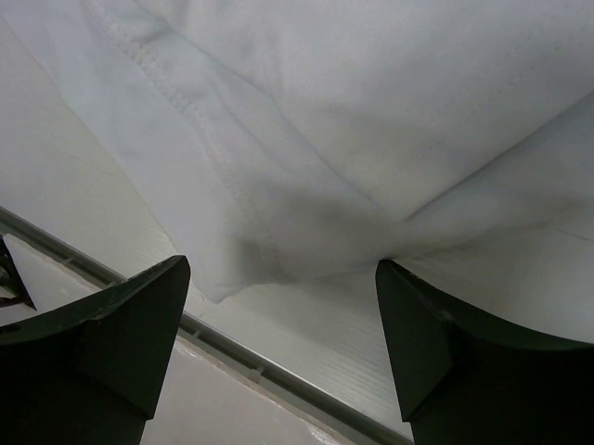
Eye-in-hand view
Input: the depth at the point at column 237, row 286 in cm?
Output: Around 21.7 cm.
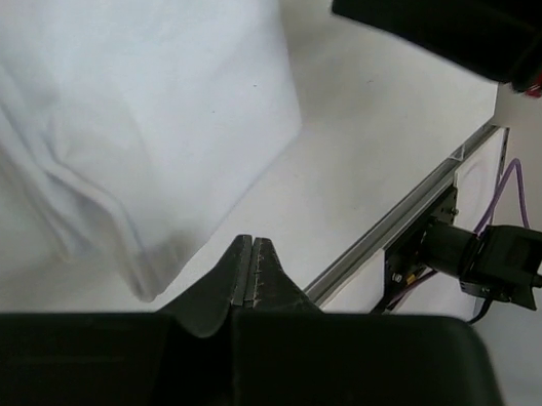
Input: the depth at the point at column 80, row 180 in cm?
Output: Around 17.6 cm.
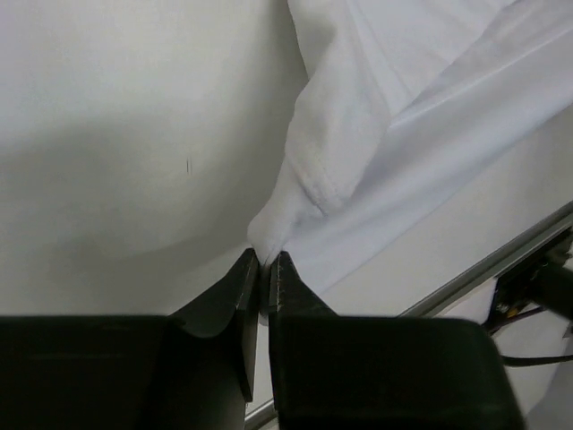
Input: the depth at the point at column 33, row 381 in cm?
Output: Around 3.0 cm.
